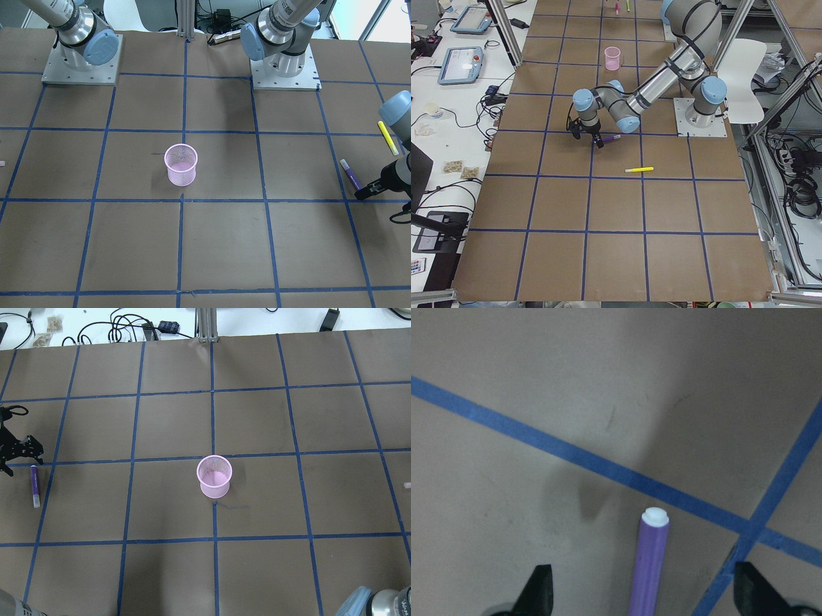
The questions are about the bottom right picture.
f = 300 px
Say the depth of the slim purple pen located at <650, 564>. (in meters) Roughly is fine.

Roughly 0.17 m from the viewpoint.

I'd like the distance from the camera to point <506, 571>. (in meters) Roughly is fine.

It's roughly 0.19 m from the lens.

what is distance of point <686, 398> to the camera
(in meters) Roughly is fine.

It's 0.16 m away.

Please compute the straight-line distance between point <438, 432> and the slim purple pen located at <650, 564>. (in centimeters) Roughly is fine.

It's about 14 cm.

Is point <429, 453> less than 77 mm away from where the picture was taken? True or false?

false

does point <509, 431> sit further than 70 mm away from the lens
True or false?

true

